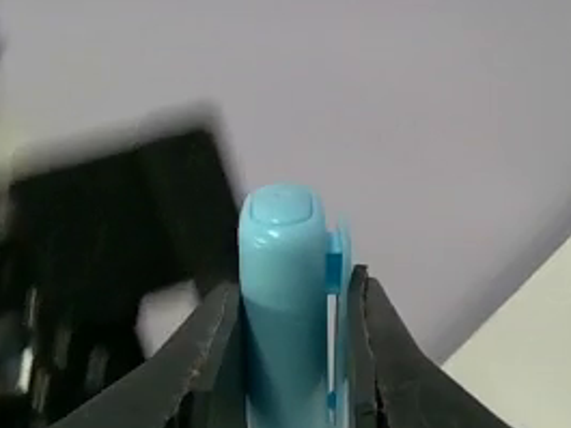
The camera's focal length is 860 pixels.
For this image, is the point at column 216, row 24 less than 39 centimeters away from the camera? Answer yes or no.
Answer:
No
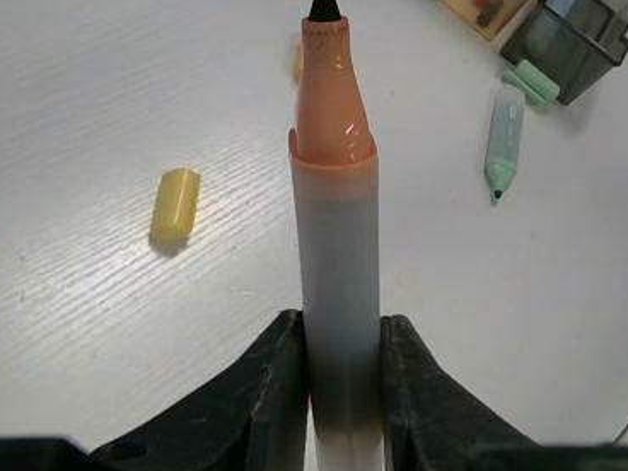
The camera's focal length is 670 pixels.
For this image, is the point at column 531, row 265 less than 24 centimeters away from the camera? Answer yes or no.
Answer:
No
